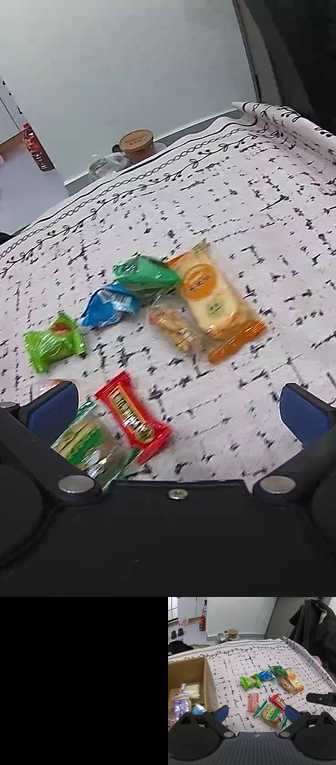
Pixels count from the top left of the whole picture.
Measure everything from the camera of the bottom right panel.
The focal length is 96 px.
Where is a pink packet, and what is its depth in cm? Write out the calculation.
Position in the image: (253, 702)
Edges: (252, 692), (252, 712)
Span in the image = 712 - 692 = 20 px
Physical span: about 5.3 cm
Distance = focal length * physical span / span in the image = 96 * 5.3 / 20 = 25.4 cm
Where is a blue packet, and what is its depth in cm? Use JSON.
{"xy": [266, 675], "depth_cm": 29.8}
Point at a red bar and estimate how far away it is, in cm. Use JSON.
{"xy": [277, 701], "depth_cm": 25.6}
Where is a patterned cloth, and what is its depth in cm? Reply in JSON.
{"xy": [303, 659], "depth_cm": 43.5}
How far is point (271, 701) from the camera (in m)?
0.271
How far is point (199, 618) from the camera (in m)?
1.546
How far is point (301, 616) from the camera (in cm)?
40.9
